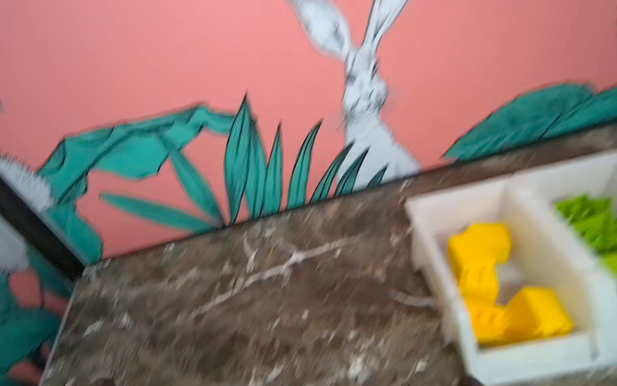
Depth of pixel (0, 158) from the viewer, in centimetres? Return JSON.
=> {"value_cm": 45.1}
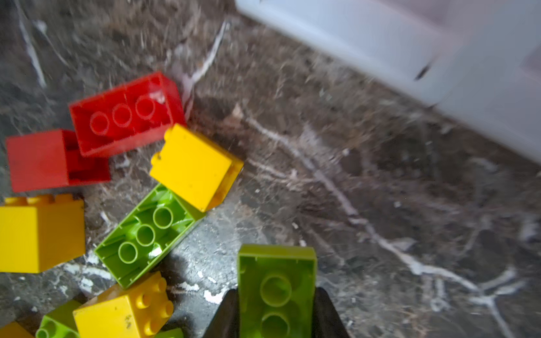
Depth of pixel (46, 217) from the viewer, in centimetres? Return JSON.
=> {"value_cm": 13.9}
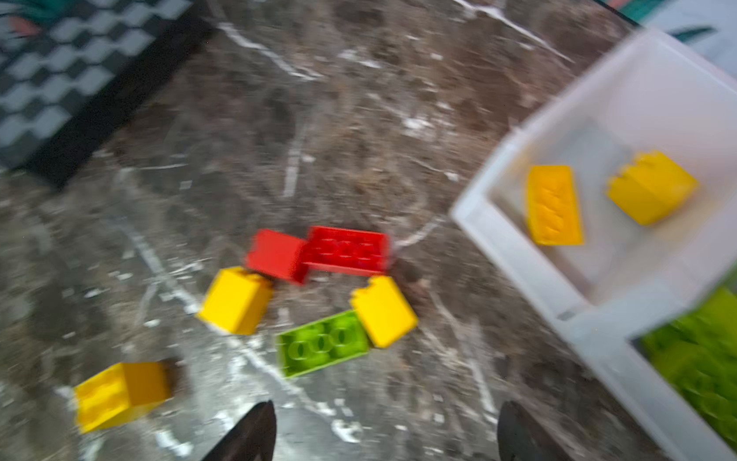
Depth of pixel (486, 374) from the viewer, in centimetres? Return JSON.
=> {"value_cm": 21.8}
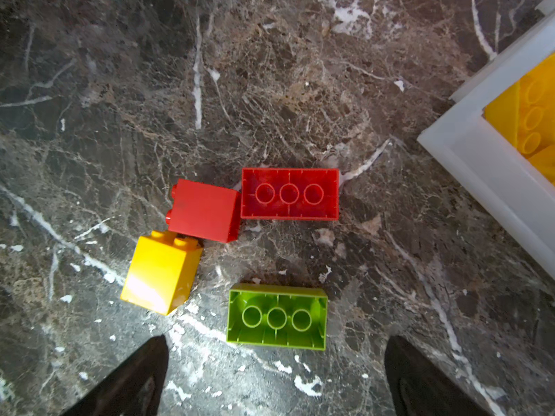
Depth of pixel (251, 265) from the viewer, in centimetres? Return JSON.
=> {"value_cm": 17.3}
